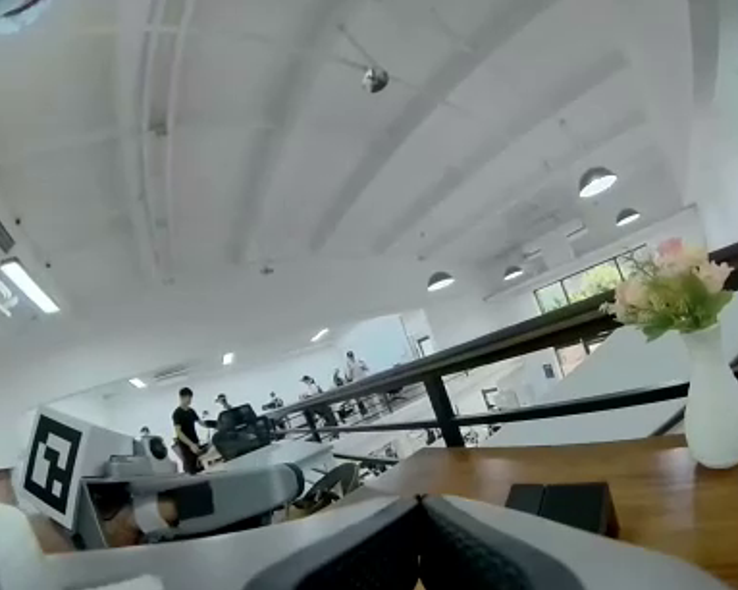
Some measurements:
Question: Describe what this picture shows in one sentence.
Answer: A tilted view of a large indoor space with a high pale ceiling, a wooden surface beside a dark railing, an arrangement of flowers, a black-and-white square marker and several people in the background.

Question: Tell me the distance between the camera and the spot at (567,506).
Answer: 0.24 m.

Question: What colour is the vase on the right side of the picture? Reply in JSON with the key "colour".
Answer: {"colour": "white"}

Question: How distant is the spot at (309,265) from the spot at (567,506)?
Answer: 6.13 m.

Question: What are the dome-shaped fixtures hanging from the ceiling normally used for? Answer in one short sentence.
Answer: They are used to light the room.

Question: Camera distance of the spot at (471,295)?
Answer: 6.26 m.

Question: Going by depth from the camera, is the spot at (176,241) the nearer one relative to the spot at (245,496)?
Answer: No.

